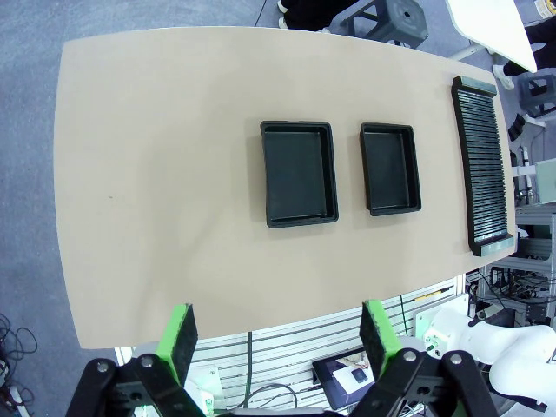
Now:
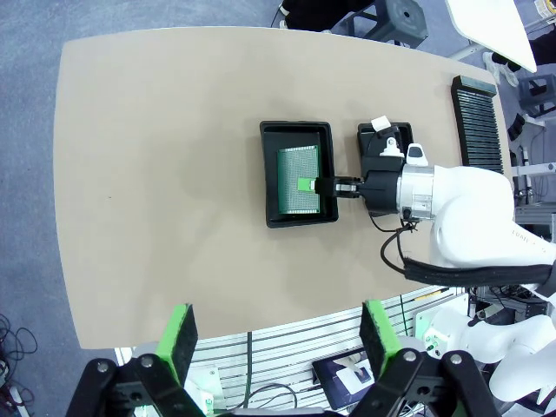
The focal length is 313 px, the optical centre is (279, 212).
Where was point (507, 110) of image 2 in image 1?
[508, 111]
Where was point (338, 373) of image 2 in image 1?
[335, 372]
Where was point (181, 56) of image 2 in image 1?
[181, 56]
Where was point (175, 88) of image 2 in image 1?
[176, 88]
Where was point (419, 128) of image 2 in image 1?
[419, 128]
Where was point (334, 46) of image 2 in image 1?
[335, 47]
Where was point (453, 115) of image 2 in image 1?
[453, 116]
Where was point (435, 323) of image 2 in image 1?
[435, 323]
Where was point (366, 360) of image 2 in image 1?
[366, 360]
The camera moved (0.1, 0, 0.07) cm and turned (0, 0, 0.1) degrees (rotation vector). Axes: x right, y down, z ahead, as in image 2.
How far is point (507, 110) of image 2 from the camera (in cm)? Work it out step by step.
In image 1: (508, 111)
Lens distortion: too large to triangulate
Depth by eye ≈ 212.3 cm
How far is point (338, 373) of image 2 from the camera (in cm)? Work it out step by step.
In image 1: (335, 372)
Lens distortion: too large to triangulate
Depth by eye ≈ 71.7 cm
